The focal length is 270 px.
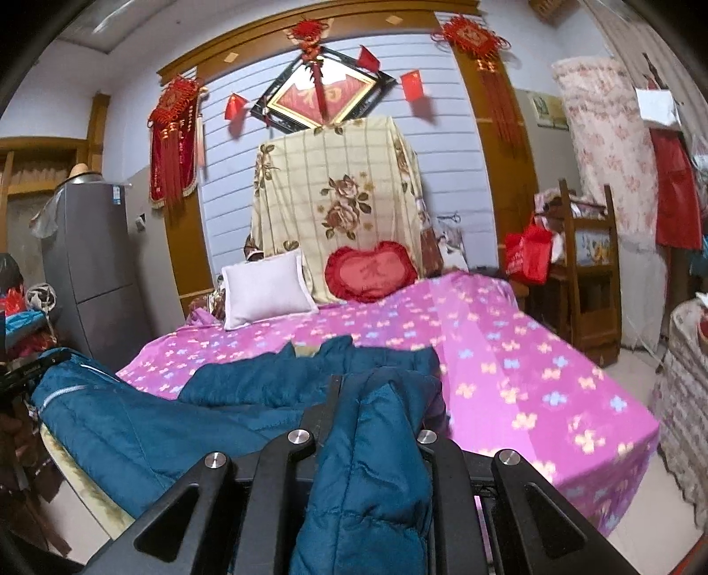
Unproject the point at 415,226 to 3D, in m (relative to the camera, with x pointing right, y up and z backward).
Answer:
(0.293, 0.439, -1.287)

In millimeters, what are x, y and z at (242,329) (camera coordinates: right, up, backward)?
(-489, -61, -1097)

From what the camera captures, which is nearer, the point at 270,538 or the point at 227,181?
the point at 270,538

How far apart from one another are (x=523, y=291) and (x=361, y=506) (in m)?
1.405

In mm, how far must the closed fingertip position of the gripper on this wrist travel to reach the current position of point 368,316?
859

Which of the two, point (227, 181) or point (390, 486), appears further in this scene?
point (227, 181)

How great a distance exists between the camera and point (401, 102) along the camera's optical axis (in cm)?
125.4

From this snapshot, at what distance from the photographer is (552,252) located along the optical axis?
1.106 m

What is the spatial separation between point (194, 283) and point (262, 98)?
1336 mm

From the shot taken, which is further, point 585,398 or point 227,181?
point 227,181

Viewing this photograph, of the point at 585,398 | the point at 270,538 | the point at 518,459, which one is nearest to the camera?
the point at 270,538

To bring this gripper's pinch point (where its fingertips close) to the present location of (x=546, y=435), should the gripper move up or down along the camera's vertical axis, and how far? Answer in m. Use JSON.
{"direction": "down", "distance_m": 0.136}

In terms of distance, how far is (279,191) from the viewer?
1328mm

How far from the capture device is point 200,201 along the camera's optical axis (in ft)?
4.922

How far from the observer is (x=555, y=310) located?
3.744 ft

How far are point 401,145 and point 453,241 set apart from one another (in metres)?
0.617

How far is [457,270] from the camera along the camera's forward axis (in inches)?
52.56

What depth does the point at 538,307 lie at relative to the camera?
4.261ft

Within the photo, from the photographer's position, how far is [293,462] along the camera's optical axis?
0.235ft

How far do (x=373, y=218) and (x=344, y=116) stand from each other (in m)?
0.677

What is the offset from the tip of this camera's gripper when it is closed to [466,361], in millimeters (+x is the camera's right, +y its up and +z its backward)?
(239, -64, -428)

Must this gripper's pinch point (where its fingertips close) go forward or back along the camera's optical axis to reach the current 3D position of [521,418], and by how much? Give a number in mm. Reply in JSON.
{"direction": "forward", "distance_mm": 217}

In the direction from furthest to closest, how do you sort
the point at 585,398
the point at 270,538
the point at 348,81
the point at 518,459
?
the point at 348,81 > the point at 585,398 > the point at 518,459 > the point at 270,538

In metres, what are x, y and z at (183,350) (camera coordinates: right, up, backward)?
(-0.679, -0.141, -0.912)

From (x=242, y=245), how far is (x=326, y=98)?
1067 millimetres

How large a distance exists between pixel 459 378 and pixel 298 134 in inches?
56.19

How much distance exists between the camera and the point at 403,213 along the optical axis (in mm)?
1308
